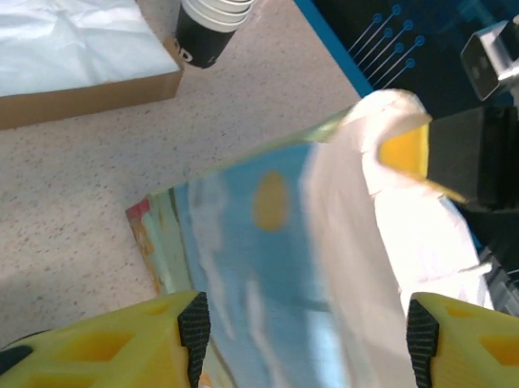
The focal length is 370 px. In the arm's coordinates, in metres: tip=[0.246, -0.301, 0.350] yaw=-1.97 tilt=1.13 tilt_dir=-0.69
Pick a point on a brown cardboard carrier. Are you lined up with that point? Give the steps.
Brown cardboard carrier: pixel (18, 110)
Where the gripper would land if lowered straight down: (120, 381)
Gap right in the picture ≈ -0.161 m
Gap up in the picture ≈ 0.233 m
Picture right, in the arm's axes = (cos(yaw), sin(yaw)) = (cos(-1.97), sin(-1.97)) = (-0.389, -0.921)
Picture up, in the arm's axes = (-sin(yaw), cos(yaw)) = (0.921, -0.389)
Move = gap right × picture right + gap up × picture up = -0.161 × (-0.389, -0.921) + 0.233 × (0.921, -0.389) = (0.277, 0.058) m
Goal = tip + move = (0.246, -0.301) + (0.277, 0.058) = (0.523, -0.243) m
Distance to move = √(0.277² + 0.058²) = 0.283 m
Lined up (within 0.02 m)? 0.283 ≥ 0.02, so no
